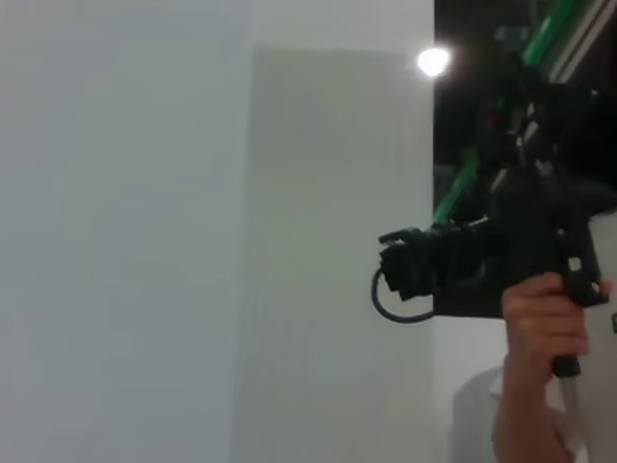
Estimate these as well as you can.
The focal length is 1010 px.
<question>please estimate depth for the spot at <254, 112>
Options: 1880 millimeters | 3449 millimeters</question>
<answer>1880 millimeters</answer>
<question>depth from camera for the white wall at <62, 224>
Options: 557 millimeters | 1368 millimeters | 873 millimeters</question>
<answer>873 millimeters</answer>
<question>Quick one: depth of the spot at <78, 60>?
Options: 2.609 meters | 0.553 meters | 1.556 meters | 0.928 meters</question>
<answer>0.928 meters</answer>
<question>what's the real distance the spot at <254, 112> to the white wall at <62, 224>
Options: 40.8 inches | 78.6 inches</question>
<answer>40.8 inches</answer>
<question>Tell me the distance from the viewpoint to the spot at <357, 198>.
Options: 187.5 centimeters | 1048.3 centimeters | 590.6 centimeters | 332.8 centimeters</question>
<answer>187.5 centimeters</answer>
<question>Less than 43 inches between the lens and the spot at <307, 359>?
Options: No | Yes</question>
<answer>No</answer>
